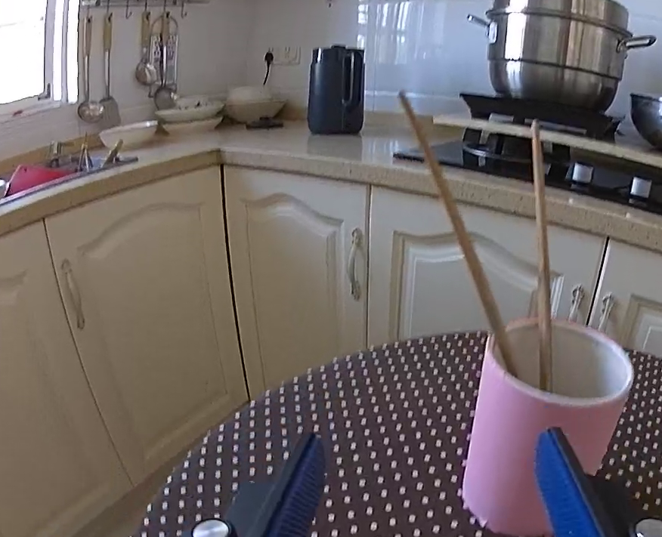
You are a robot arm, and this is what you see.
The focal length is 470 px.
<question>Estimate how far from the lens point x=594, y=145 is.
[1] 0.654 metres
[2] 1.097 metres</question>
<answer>1</answer>
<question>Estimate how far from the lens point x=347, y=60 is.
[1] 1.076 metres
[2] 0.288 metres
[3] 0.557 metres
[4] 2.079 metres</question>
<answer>1</answer>
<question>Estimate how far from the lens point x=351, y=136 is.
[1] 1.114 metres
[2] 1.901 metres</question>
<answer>1</answer>
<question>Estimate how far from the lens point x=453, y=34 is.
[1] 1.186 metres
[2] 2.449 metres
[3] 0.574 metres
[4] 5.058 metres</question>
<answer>1</answer>
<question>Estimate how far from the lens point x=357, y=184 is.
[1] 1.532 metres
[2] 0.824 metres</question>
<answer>2</answer>
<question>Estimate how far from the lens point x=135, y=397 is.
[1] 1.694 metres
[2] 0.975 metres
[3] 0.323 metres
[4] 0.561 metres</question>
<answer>2</answer>
